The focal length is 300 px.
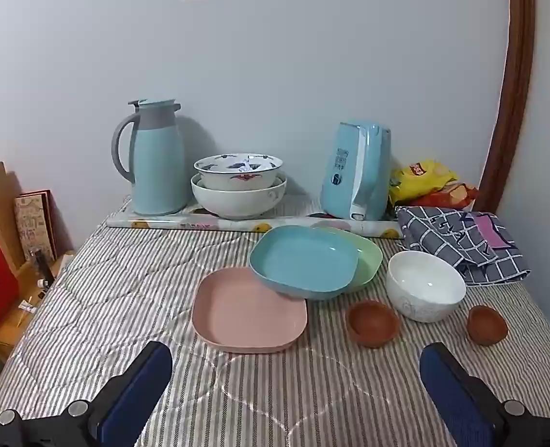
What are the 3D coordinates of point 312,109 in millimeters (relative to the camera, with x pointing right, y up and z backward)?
(81, 259, -635)

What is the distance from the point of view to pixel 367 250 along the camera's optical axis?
0.487 m

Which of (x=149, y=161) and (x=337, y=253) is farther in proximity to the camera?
(x=149, y=161)

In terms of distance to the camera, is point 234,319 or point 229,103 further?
point 229,103

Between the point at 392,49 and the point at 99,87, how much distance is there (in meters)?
0.689

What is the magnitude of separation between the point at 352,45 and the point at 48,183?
0.873 meters

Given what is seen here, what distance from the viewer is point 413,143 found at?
0.668 metres

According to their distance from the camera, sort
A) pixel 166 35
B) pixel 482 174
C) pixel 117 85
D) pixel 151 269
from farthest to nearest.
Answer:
pixel 482 174 → pixel 117 85 → pixel 166 35 → pixel 151 269

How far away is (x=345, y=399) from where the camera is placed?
0.270 meters

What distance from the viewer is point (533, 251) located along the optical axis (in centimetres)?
52.5

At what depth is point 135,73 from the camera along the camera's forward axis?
1.892 feet

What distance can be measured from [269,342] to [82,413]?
0.295m

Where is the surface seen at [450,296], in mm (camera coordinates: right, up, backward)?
(253, -101, -367)

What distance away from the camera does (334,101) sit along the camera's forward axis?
0.626 metres

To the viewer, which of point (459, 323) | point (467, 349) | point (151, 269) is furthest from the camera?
point (151, 269)

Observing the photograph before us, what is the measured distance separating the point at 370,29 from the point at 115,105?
609mm

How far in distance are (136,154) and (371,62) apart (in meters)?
0.537

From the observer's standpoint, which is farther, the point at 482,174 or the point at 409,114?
the point at 482,174

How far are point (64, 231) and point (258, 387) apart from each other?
807 millimetres

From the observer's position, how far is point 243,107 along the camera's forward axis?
2.073 ft

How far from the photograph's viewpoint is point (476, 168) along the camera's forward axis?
2.271 ft

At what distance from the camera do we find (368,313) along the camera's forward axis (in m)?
0.363

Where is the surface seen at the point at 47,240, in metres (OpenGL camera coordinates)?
(-0.677, -0.024, -0.693)
